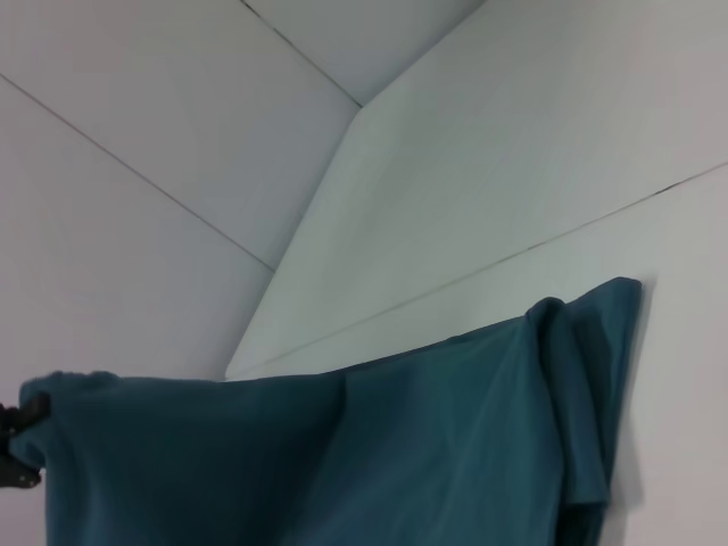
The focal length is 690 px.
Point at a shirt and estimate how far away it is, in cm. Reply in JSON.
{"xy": [433, 444], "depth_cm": 46.2}
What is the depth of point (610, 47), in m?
0.627
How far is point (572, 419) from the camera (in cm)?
37.0
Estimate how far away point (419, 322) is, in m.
0.603
